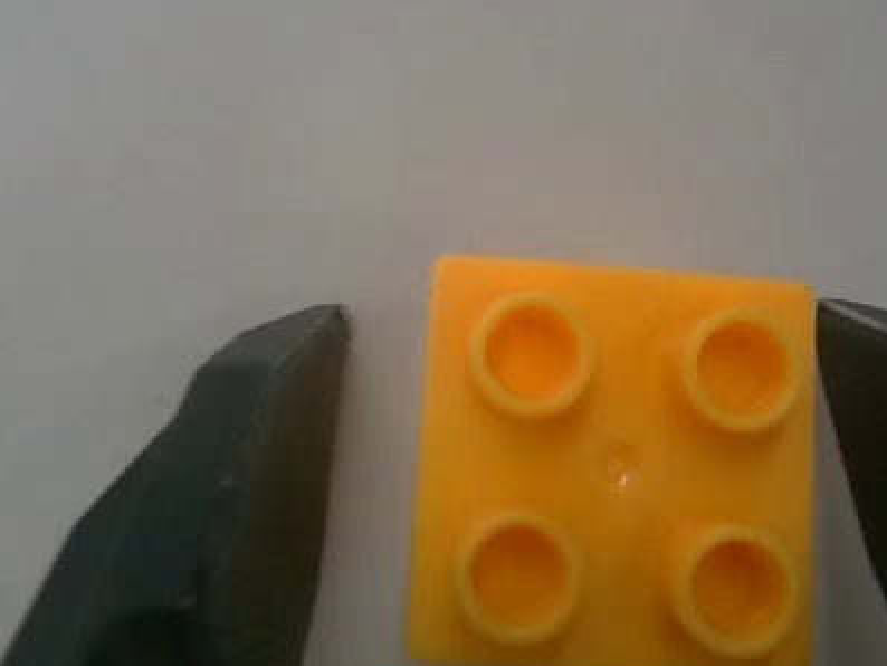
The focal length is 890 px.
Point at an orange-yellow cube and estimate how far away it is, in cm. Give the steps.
Position in the image: (613, 510)
Edge pixels: (420, 459), (813, 484)
Size in the image = √((813 - 420)² + (484 - 459)²) = 394 px
Physical size ≈ 3.6 cm
Depth = focal length × physical size / size in the image = 890 × 3.6 / 394 = 8.1 cm
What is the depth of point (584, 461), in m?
0.080
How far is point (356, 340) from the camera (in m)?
0.103
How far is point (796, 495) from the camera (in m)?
0.080
